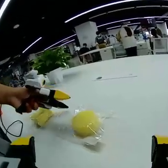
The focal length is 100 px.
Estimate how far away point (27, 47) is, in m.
4.57
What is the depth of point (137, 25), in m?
4.72
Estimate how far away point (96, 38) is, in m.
3.96
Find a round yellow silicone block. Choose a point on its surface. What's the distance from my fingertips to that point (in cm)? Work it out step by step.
Where the fingertips would meet: at (101, 134), depth ≈ 12.8 cm
Round yellow silicone block: at (85, 122), depth ≈ 27.1 cm
Ahead = object depth − fingertip depth = 27.1 − 12.8 = 14.3 cm
Right of the fingertips ≈ -3.2 cm
Down from the fingertips ≈ 2.5 cm
Total distance = √(ahead² + right² + down²) = √(14.3² + (-3.2)² + 2.5²) = 14.9 cm
